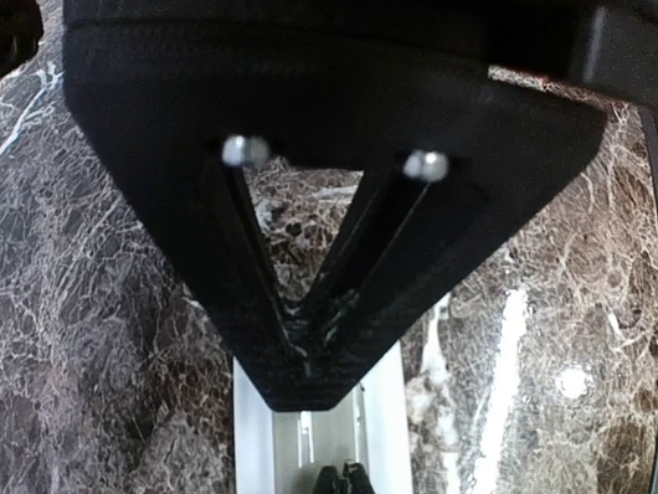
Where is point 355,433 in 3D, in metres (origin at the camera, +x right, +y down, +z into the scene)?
(0.007, 0.052, 0.112)

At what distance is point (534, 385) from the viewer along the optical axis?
126 millimetres

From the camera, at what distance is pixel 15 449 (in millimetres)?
117

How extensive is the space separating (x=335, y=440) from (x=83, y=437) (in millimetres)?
89

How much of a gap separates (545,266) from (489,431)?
6.5cm

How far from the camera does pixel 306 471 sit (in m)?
0.102

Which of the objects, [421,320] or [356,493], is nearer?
[356,493]

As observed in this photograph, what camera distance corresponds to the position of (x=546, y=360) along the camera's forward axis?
0.130 m

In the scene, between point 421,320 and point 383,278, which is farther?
point 421,320

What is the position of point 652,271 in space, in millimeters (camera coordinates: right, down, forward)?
(135, 9, 142)

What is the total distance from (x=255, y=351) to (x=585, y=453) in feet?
0.391

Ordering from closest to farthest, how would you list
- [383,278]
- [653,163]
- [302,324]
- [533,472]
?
[383,278]
[302,324]
[533,472]
[653,163]

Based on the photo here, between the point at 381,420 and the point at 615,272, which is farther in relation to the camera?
the point at 615,272

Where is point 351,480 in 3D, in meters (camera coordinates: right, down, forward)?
(0.005, 0.049, 0.080)

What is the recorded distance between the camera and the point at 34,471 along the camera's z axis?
4.47 inches

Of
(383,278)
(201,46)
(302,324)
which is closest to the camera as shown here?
(201,46)

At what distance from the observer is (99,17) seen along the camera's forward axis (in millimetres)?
31

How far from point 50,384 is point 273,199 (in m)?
0.111

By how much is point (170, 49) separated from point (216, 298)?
3.8 centimetres

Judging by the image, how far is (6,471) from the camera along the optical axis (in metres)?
0.113

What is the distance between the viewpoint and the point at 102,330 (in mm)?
138

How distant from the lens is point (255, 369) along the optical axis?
0.078 metres

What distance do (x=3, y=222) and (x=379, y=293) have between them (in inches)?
7.43
